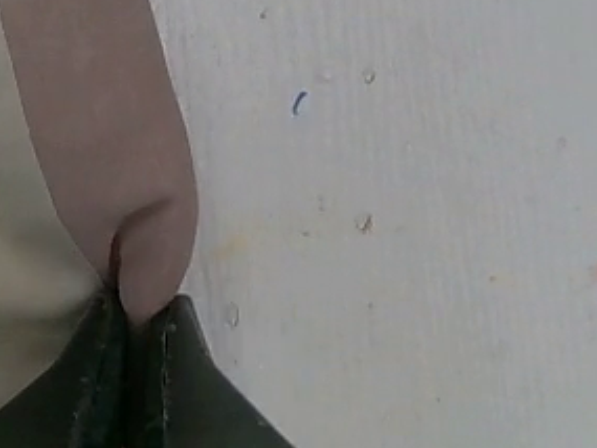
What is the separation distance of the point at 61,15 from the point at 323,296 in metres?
0.08

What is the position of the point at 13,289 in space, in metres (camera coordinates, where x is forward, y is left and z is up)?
(0.134, 0.048, -0.011)

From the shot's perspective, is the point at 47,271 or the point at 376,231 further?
the point at 376,231

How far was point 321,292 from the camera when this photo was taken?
0.591 ft

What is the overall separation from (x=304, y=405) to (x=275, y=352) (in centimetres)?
1.4

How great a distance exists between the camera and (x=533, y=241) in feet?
0.68

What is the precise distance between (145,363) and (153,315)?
0.064 feet

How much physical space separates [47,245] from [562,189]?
0.427ft

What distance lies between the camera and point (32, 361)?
140 mm

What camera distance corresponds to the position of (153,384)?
0.331 feet

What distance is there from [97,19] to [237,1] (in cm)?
3.7

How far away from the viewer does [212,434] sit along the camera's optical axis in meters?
0.09

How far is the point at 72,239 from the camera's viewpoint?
0.14 metres

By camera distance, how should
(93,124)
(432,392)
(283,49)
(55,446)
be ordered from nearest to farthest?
(55,446) < (93,124) < (283,49) < (432,392)

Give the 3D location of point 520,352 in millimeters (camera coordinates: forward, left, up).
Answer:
(209, -53, -31)

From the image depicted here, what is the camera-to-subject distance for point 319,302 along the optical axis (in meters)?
0.18

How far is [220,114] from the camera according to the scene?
0.538 feet

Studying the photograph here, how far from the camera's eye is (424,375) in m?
0.20

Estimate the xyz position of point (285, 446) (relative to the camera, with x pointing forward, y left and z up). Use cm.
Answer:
(8.4, 0.2, -2.2)

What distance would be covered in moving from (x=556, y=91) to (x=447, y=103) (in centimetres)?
3.2

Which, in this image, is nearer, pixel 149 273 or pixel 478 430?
pixel 149 273

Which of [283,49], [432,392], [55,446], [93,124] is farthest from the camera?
[432,392]
